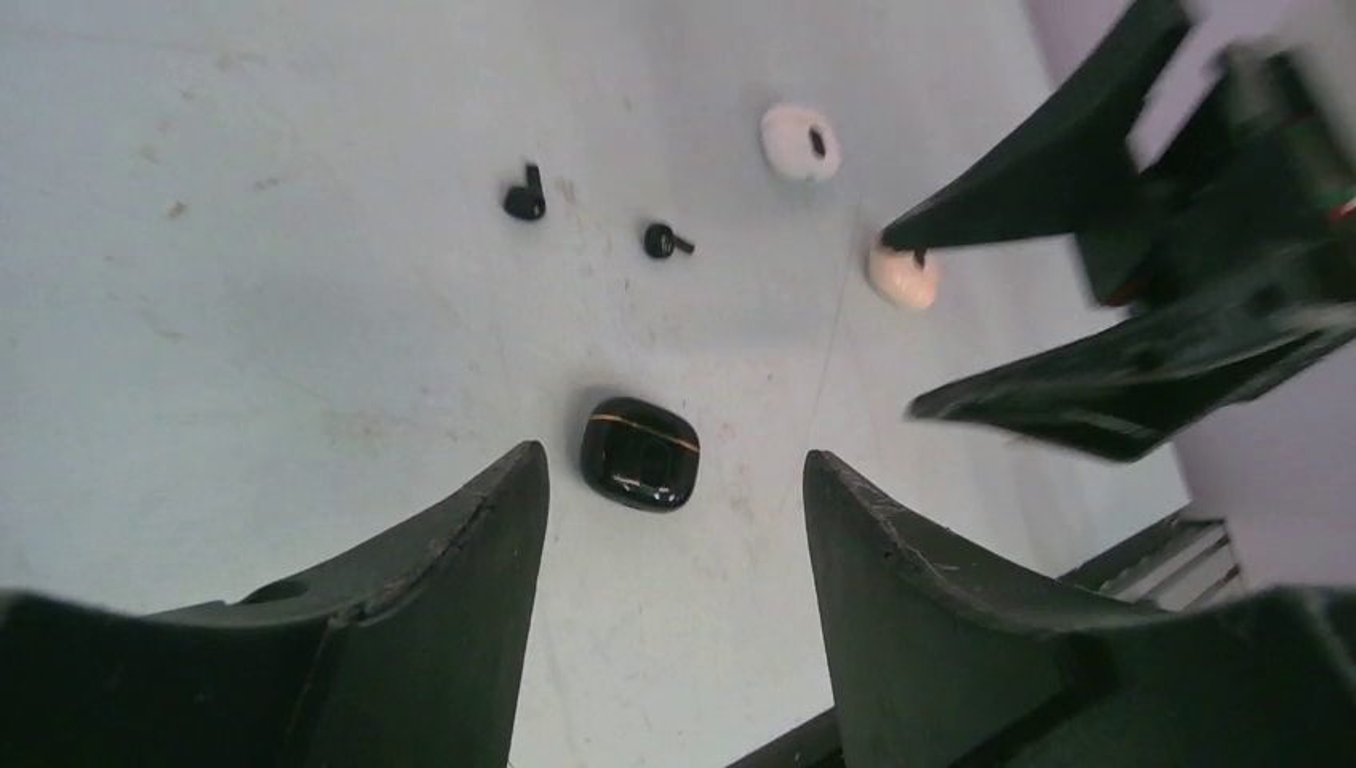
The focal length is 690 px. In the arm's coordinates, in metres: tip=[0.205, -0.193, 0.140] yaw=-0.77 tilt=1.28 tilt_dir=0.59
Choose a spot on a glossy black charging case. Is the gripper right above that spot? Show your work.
Glossy black charging case: pixel (642, 448)
Spot straight below the gripper: (467, 532)
Offset right in the image ≈ 0.061 m
Offset up in the image ≈ 0.034 m
Image right, in the arm's axes = (cos(yaw), sin(yaw)) = (cos(-0.77), sin(-0.77)) = (0.718, -0.696)
Image up, in the arm's axes = (-sin(yaw), cos(yaw)) = (0.696, 0.718)
Move = offset right * image right + offset up * image up = 0.061 * (0.718, -0.696) + 0.034 * (0.696, 0.718) = (0.067, -0.018) m
Target = tip + move = (0.205, -0.193) + (0.067, -0.018) = (0.272, -0.211) m
Length of the move = sqrt(0.067^2 + (-0.018)^2) = 0.069 m
Lined up (within 0.02 m)? 0.069 >= 0.02, so no
